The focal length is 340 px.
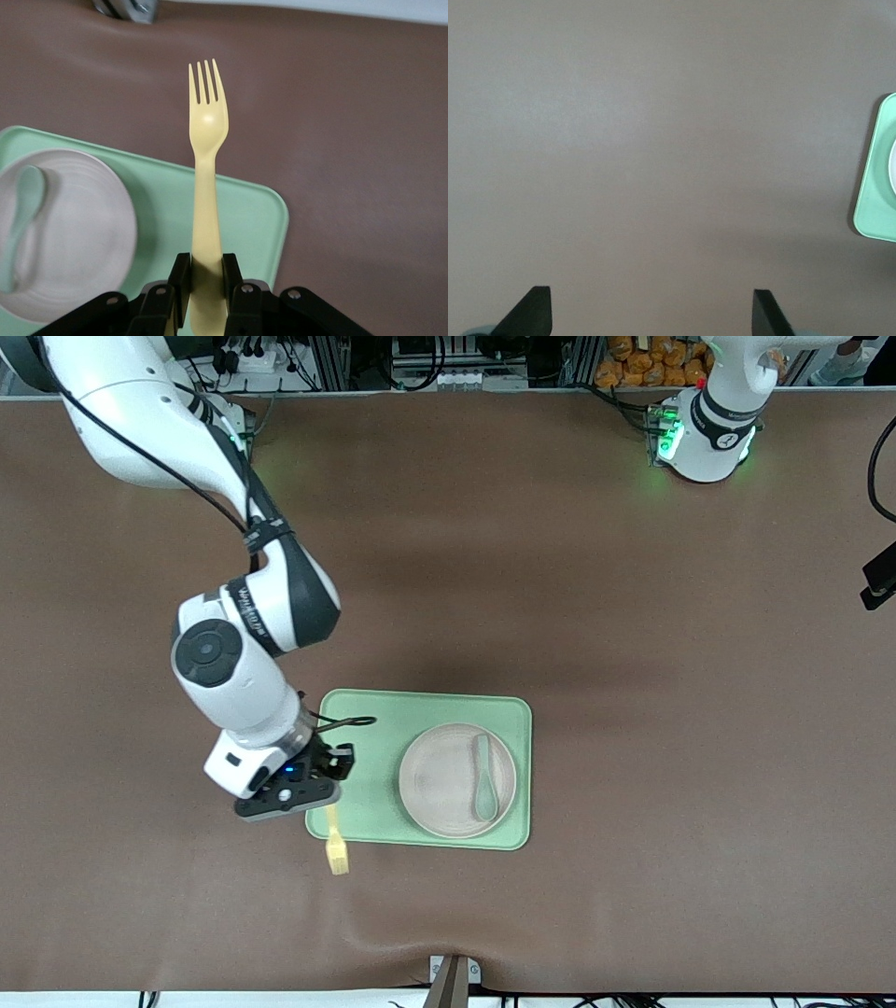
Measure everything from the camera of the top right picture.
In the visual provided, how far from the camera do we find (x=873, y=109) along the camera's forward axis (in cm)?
61.6

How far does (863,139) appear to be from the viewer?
61.9 cm

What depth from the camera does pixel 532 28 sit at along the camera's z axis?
0.62 meters

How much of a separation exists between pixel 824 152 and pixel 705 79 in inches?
10.01

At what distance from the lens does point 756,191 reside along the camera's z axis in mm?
626

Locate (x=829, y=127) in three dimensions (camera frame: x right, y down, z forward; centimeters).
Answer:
(28.6, -7.3, 61.9)

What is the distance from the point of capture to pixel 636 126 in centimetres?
62.4

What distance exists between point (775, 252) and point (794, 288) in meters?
0.08

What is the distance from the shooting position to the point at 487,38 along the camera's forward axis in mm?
619

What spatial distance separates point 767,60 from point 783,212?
0.28 m

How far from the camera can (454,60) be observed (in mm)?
622

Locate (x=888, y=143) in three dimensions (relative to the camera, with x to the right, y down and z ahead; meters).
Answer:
(0.392, -0.045, 0.614)

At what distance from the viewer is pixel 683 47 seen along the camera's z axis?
61.5 centimetres

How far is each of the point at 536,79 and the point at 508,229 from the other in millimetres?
284

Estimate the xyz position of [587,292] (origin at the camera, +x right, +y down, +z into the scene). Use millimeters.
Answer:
(-162, 236, 641)

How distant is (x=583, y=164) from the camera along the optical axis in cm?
62.9

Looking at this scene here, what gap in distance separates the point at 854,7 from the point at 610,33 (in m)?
0.43

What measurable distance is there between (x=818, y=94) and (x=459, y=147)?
66.4 cm
